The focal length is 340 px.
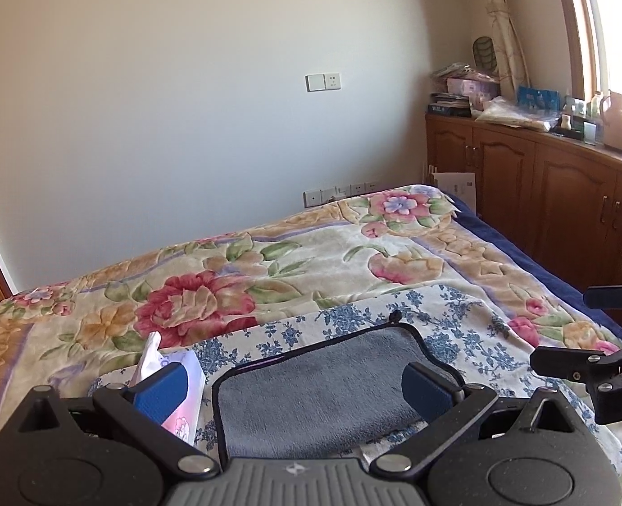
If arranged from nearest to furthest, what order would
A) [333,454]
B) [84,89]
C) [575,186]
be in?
[333,454] → [575,186] → [84,89]

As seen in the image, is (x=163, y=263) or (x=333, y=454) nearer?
(x=333, y=454)

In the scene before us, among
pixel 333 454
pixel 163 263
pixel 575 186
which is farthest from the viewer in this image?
pixel 575 186

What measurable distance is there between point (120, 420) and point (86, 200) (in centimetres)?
169.2

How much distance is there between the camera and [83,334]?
594 mm

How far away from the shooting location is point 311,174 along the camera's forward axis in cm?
168.2

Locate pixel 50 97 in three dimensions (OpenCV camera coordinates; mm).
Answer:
(-1199, -781, 1094)

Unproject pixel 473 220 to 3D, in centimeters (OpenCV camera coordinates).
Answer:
(46.1, -10.1, 87.3)

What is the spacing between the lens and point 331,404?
1.221ft

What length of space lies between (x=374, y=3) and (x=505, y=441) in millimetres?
1922

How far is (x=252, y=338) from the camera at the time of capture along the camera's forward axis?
0.516 m

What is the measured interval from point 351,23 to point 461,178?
37.52 inches

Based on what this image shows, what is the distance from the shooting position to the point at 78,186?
4.349ft

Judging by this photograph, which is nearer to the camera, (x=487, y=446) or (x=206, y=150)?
(x=487, y=446)

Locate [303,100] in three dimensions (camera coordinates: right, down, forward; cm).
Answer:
(-3.1, -74.1, 151.5)

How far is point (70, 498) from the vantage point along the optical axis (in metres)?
0.036

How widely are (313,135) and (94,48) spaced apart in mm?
1172

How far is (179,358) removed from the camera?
40.3cm

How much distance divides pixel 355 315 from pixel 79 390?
49.9 centimetres

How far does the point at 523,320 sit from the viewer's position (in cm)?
50.0

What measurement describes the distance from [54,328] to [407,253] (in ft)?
2.775

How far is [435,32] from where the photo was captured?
1514mm
